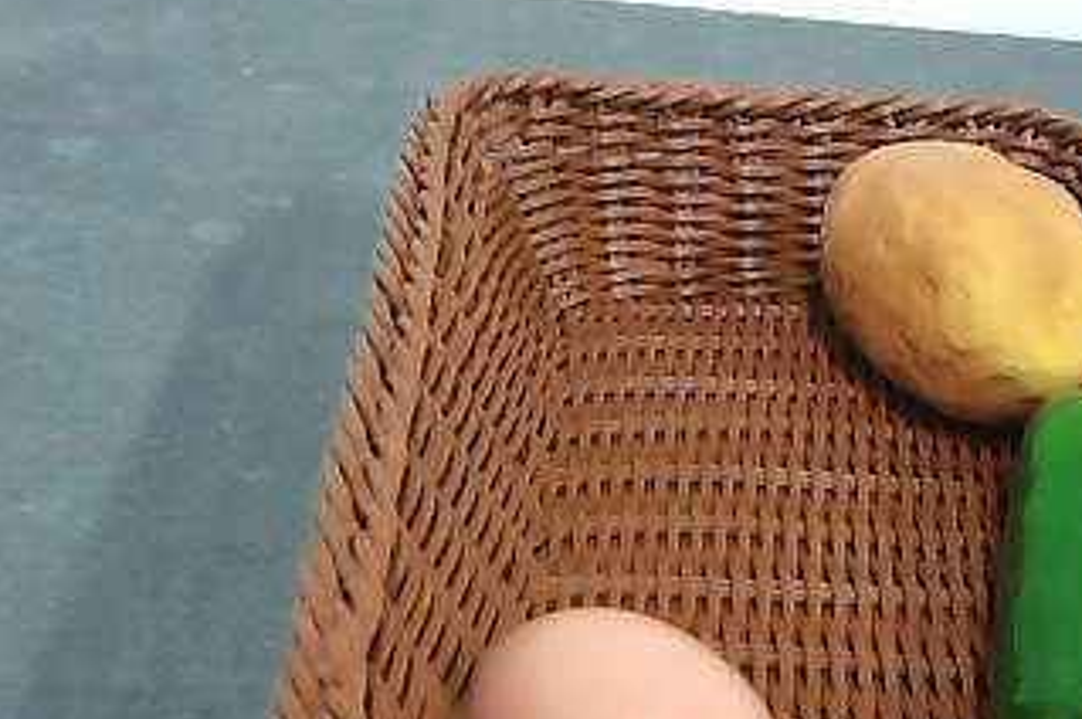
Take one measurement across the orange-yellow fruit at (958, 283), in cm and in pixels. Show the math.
Real span ≈ 6.3 cm
Endpoints: (875, 367), (1058, 184)
Apparent span = √((1058 - 875)² + (367 - 184)²) = 259 px
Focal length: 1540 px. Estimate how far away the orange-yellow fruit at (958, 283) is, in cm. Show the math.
Depth = focal length × real span / apparent span = 1540 × 6.3 / 259 = 37.5 cm
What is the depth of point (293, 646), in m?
0.223
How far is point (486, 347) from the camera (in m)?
0.346
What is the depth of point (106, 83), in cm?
55.8
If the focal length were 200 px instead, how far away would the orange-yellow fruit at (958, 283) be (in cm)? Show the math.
Depth = focal length × real span / apparent span = 200 × 6.3 / 259 = 4.9 cm
